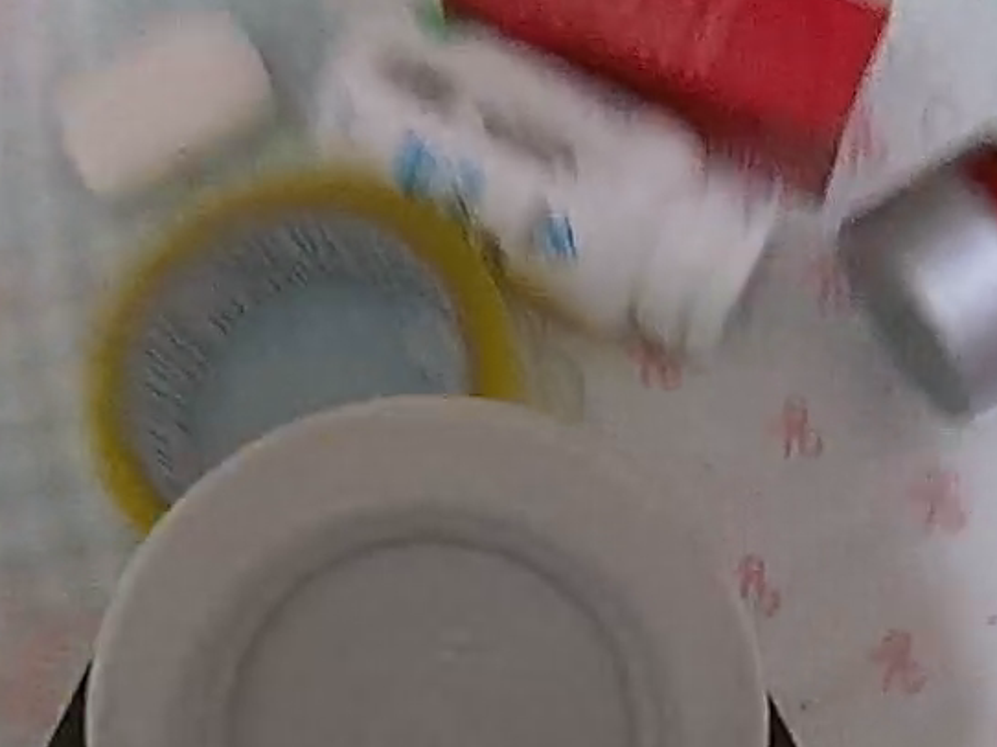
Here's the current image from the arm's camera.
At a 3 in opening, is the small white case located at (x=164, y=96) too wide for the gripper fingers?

no

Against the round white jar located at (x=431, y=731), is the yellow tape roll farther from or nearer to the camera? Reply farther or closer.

farther

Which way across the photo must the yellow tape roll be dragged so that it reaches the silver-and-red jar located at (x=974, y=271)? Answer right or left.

right

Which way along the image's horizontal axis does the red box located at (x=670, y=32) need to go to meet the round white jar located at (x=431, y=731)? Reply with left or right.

left

